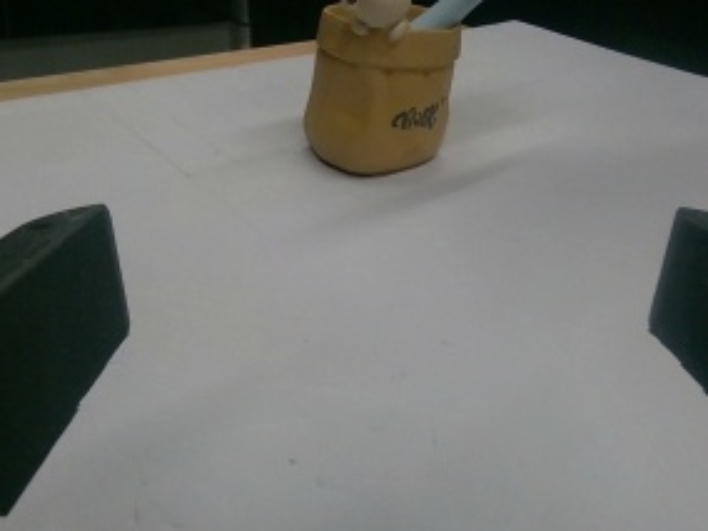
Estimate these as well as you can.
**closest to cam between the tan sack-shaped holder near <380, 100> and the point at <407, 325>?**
The point at <407, 325>.

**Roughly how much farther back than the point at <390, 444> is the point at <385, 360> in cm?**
2.8cm.

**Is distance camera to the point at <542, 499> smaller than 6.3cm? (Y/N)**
N.

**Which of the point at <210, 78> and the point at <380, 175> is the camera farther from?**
The point at <210, 78>.

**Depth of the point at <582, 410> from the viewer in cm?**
17.9cm.

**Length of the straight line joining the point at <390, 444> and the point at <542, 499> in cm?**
4.5cm.

